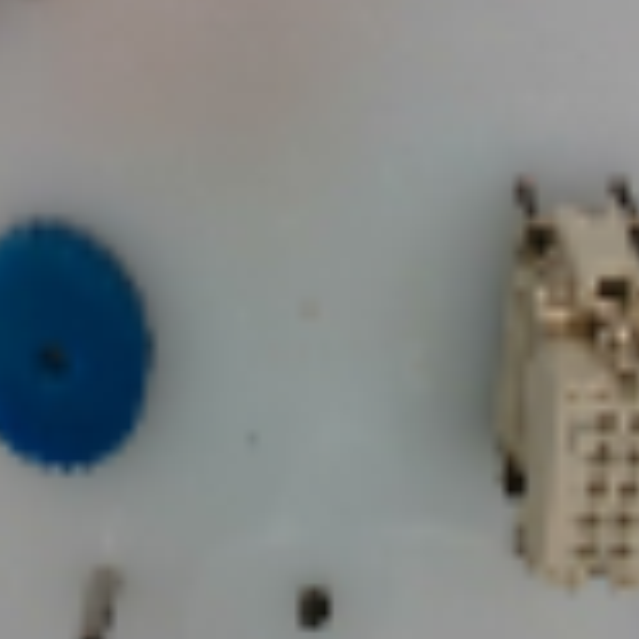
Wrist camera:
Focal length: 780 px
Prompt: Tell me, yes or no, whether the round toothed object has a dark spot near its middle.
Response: Yes, it does.

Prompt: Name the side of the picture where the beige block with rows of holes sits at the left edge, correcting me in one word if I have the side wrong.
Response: Right

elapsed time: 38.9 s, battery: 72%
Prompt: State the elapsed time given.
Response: 38.9 s

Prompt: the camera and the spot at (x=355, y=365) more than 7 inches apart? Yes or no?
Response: Yes

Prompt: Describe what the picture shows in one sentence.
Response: A blurry view of a pale surface with a blue gear at the left, a beige block-like part with rows of dark holes at the right, and a couple of small objects near the bottom.

